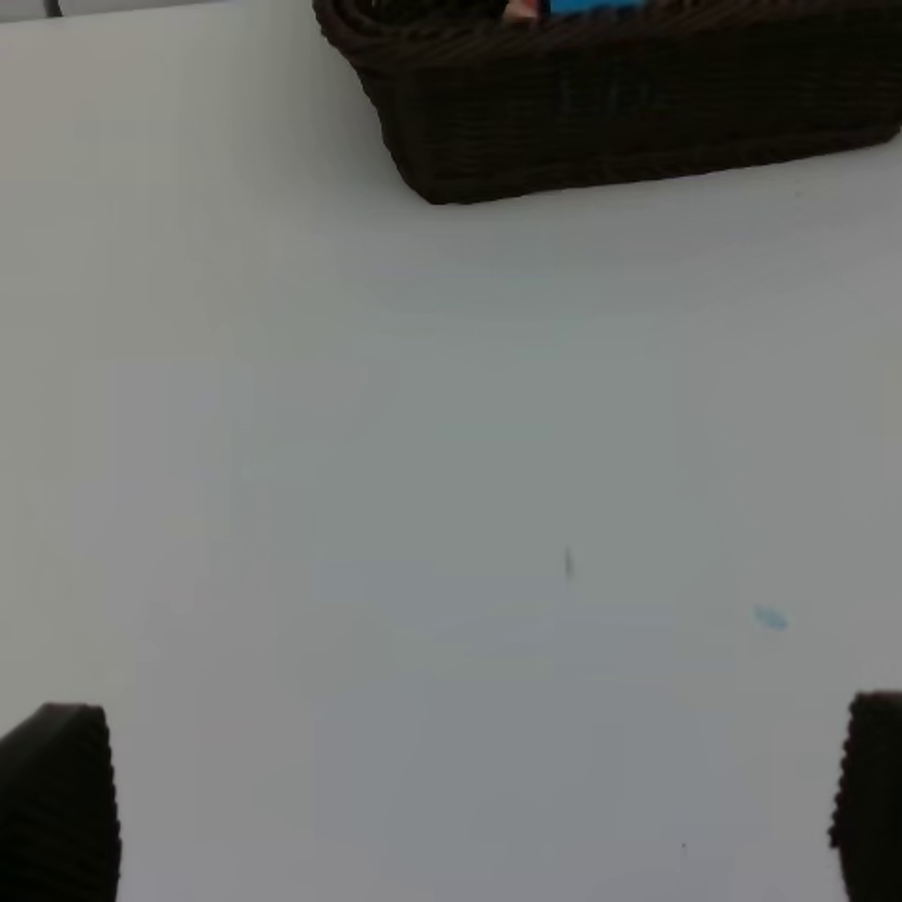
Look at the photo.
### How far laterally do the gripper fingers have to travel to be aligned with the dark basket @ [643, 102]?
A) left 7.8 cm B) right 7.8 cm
B) right 7.8 cm

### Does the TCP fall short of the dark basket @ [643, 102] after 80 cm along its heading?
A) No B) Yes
A) No

